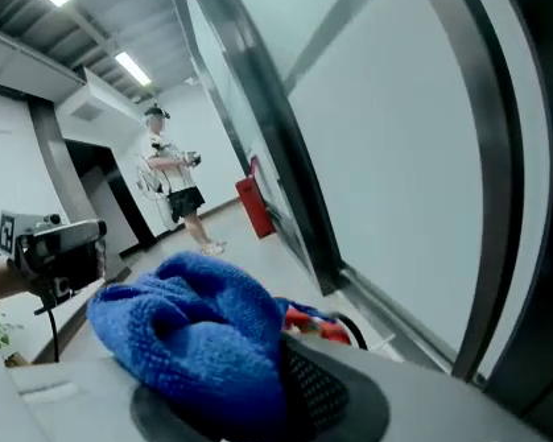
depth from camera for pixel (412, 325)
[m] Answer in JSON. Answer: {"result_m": 0.44}
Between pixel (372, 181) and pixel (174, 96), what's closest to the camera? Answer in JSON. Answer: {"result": "pixel (372, 181)"}
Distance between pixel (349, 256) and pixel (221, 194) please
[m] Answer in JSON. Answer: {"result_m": 4.50}
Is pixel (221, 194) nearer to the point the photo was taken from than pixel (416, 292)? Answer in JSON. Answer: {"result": false}
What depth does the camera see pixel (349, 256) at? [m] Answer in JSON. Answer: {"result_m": 0.70}
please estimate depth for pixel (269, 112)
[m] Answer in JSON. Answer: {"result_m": 0.77}
